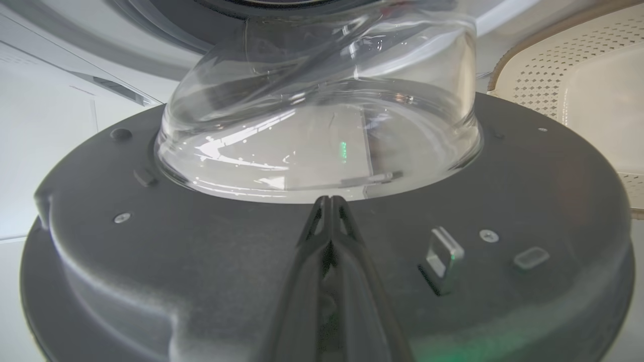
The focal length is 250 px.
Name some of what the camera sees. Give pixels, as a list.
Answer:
- glass bowl (322, 116)

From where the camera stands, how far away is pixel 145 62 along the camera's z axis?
27.3 centimetres

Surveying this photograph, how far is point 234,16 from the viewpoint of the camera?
0.918 feet
